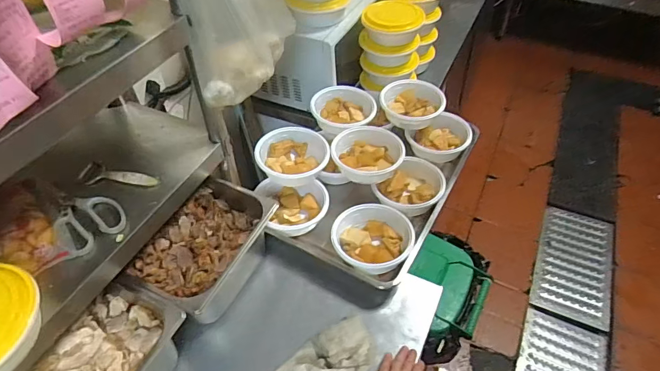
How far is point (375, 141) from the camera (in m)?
0.981
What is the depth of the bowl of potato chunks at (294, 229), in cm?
96.9
